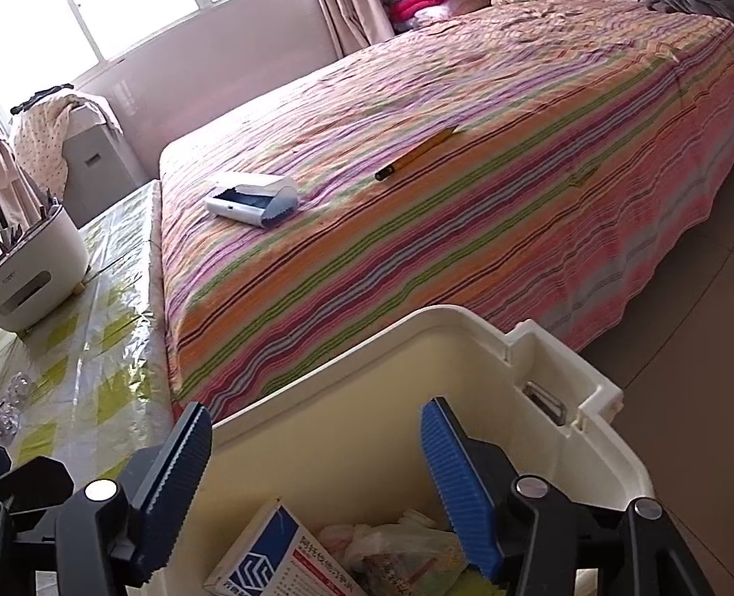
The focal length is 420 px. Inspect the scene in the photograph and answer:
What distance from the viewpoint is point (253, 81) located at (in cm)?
246.0

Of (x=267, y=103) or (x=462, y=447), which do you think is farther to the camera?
(x=267, y=103)

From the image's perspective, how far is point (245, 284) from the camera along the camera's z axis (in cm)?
36.3

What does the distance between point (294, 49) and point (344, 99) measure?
216.5 centimetres

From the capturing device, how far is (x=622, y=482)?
0.13m

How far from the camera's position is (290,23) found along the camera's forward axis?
238.6 cm

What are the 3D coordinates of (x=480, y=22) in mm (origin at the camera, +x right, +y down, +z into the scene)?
(443, -992, 1263)

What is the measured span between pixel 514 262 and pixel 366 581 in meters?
0.36

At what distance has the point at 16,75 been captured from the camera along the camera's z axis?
1683mm

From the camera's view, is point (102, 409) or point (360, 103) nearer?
point (102, 409)

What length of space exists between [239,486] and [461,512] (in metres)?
0.19

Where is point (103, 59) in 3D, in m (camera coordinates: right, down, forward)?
(-1.594, -1.518, 1.952)

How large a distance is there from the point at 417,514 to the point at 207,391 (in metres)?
0.20

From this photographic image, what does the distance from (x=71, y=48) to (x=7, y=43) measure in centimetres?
48.3

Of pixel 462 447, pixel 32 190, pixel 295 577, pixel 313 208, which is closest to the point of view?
pixel 462 447

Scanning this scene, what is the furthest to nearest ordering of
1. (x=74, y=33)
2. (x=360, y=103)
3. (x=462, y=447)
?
(x=74, y=33), (x=360, y=103), (x=462, y=447)

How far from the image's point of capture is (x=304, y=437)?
0.763 ft

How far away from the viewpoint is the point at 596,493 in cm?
15.8

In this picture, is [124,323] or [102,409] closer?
[102,409]

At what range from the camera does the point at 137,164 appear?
2168 millimetres

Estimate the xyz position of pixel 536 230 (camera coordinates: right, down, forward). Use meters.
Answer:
(0.201, -0.078, 0.465)

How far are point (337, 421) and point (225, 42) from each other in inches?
110.52

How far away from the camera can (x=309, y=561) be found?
0.22 metres
